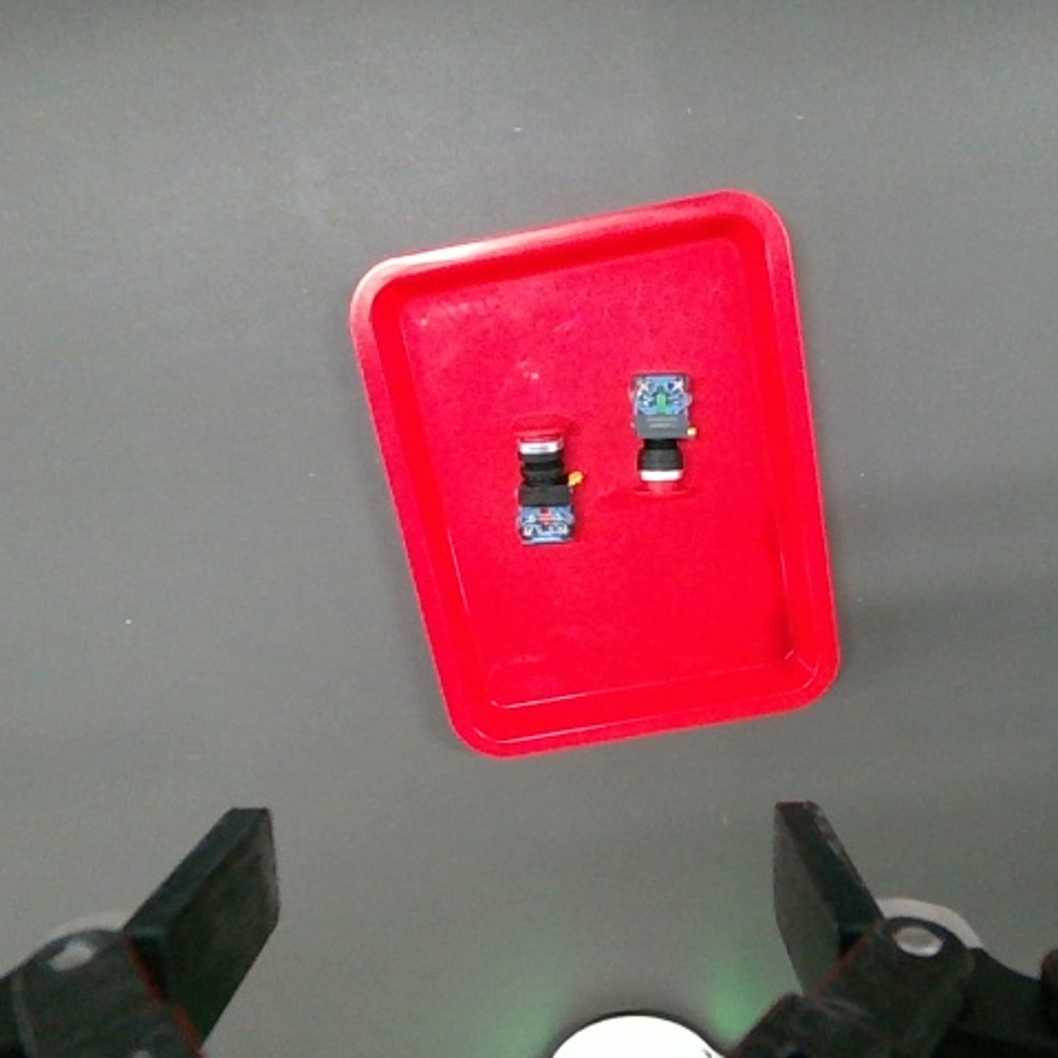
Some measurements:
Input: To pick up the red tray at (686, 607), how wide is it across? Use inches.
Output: 10.6
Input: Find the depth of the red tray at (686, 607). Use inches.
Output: 23.1
